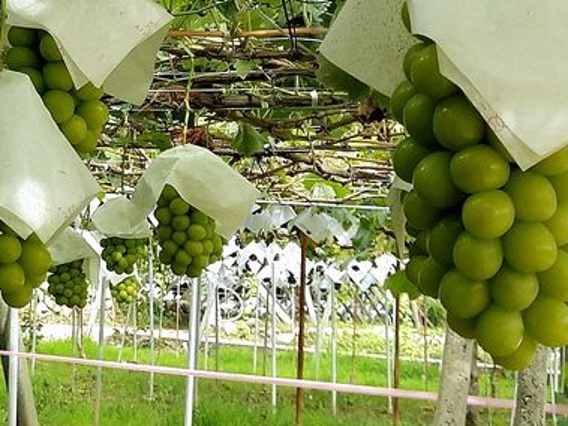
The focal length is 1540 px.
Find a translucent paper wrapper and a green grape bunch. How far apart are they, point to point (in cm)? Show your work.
Translucent paper wrapper: at (490, 39), depth ≈ 85.3 cm
Green grape bunch: at (492, 222), depth ≈ 85.3 cm
Offset across the image ≈ 10.2 cm
Depth offset = 85.3 − 85.3 = 0.0 cm
Distance = √(offset across the image² + depth offset²) = √(10.2² + 0.0²) = 10.2 cm
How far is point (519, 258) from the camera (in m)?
0.86
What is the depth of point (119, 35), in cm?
112.2
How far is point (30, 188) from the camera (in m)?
1.00
